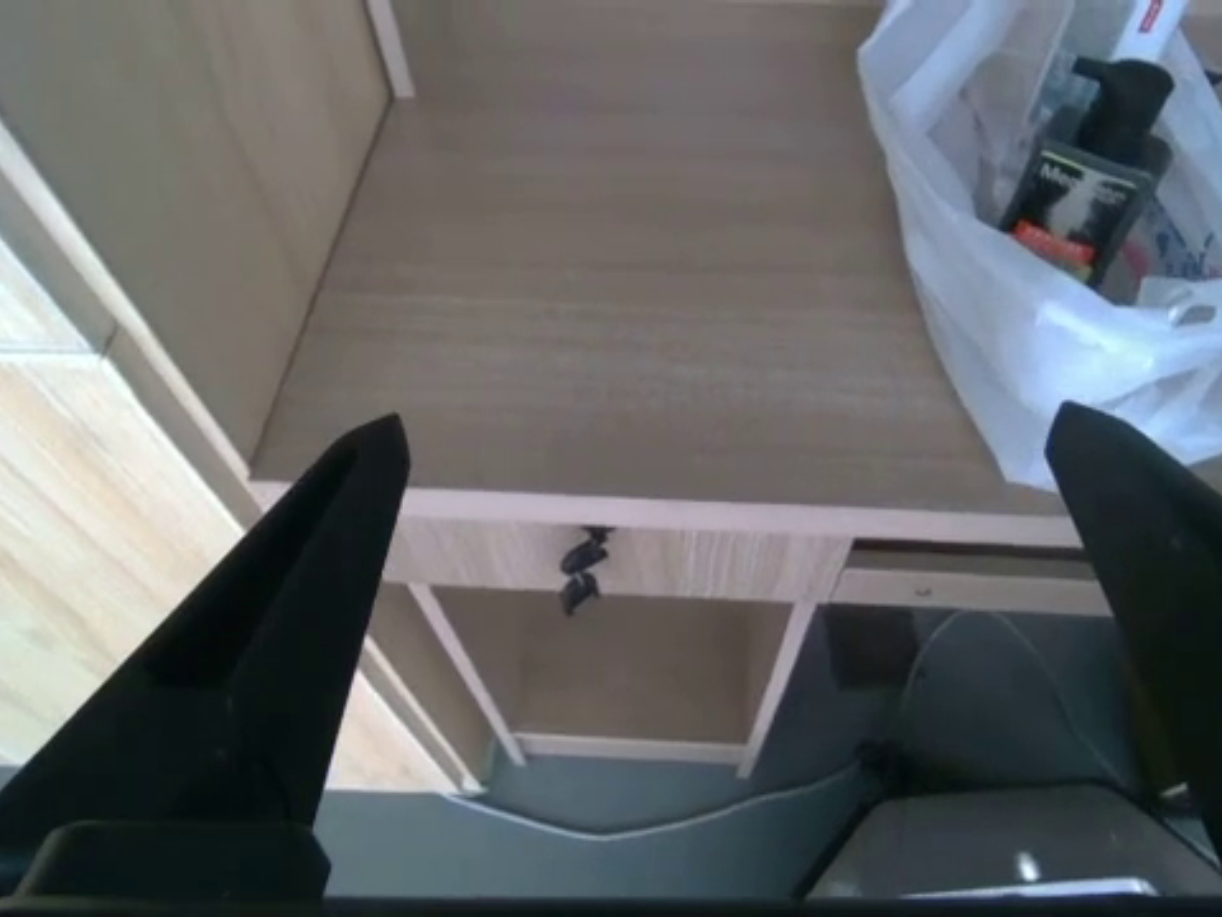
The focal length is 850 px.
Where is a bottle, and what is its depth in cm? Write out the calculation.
Pixel: (1101, 161)
Endpoints: (1041, 133), (1155, 190)
Size in the image = sqrt((1155 - 1041)^2 + (190 - 133)^2) = 127 px
Actual size: about 6.1 cm
Distance from the camera = focal length * actual size / size in the image = 850 * 6.1 / 127 = 40.8 cm
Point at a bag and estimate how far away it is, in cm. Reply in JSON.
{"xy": [1039, 347], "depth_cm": 35.0}
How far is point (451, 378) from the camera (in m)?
0.455
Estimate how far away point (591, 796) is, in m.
1.005
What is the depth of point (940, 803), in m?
0.911
